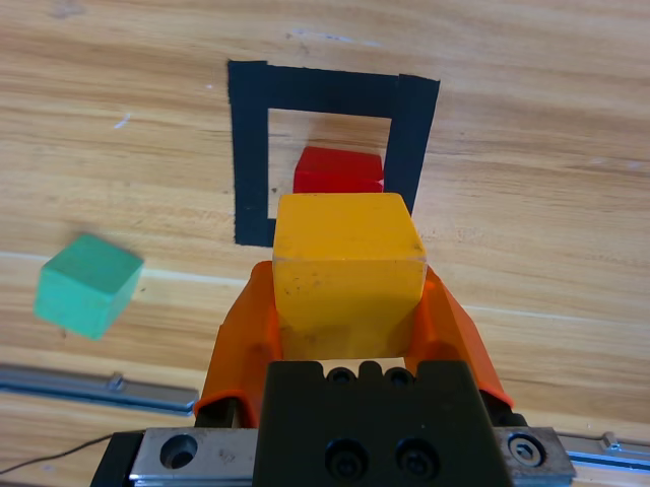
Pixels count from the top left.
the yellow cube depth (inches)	4.3
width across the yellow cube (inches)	1.7
